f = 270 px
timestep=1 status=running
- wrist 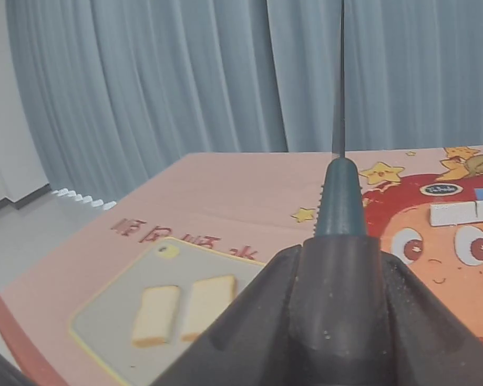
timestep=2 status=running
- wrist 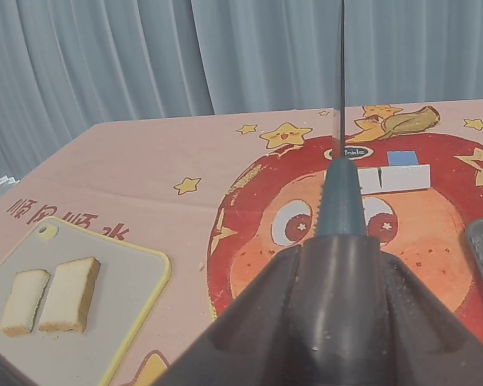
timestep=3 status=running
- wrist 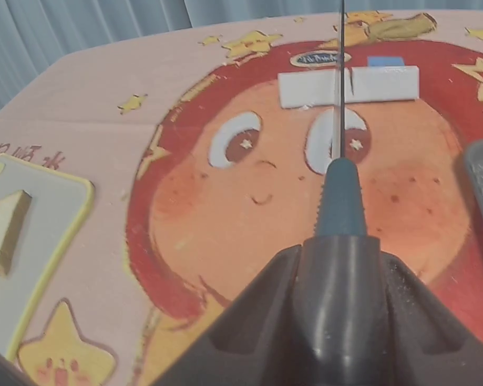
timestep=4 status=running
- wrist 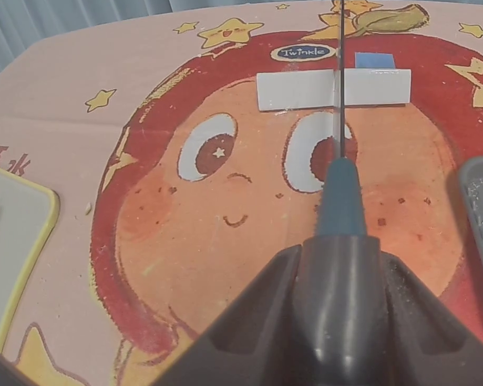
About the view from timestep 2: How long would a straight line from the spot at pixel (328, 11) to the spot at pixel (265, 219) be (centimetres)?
79.8 centimeters.
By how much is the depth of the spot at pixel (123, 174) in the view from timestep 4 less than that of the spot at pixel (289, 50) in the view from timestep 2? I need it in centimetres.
70.2 centimeters.
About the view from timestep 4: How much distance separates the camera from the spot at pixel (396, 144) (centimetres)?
15.6 centimeters.
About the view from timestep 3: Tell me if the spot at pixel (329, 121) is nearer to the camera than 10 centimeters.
No.
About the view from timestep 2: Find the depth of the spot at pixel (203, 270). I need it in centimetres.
26.9 centimeters.
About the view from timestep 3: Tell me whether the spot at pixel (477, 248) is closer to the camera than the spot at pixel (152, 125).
Yes.
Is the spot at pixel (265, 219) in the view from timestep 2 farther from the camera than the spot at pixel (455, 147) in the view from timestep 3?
Yes.
